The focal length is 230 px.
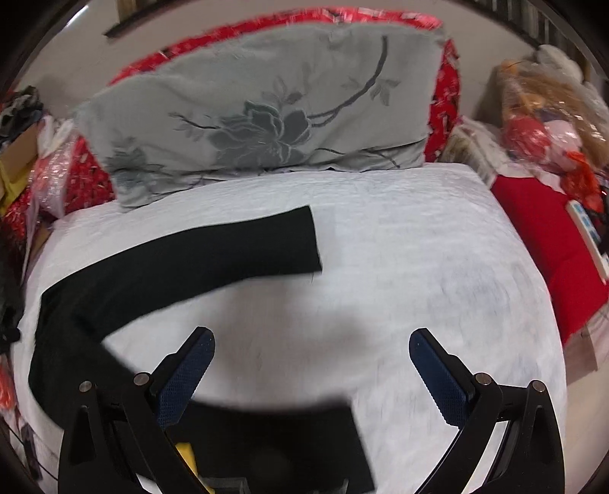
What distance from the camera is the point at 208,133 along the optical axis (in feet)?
0.926

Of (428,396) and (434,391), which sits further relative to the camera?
(428,396)

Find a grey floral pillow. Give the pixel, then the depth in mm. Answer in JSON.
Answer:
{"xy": [266, 106], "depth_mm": 260}

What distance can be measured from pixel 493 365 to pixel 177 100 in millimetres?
498

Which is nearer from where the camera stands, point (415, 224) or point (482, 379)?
point (482, 379)

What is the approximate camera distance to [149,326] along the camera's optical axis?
0.681ft

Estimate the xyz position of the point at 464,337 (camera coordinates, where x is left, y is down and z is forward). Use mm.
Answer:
(-153, 77, 185)

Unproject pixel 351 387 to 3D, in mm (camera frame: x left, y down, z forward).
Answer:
(-35, 108, 174)

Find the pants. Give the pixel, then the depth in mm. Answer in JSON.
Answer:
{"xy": [183, 258], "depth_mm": 240}

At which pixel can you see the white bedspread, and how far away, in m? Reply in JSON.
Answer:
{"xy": [418, 247], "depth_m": 0.253}

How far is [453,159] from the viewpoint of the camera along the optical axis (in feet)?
1.756

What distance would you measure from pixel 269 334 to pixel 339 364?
0.227 ft

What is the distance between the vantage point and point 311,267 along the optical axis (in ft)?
0.777

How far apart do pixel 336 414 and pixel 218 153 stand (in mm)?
369

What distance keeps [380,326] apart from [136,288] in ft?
0.892

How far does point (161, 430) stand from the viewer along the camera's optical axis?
0.042 meters

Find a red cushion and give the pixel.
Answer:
(544, 243)

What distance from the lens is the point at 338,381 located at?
0.178 metres

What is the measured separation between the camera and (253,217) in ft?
0.982

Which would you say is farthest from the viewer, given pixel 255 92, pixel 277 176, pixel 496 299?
pixel 277 176

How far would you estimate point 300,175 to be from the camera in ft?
1.160
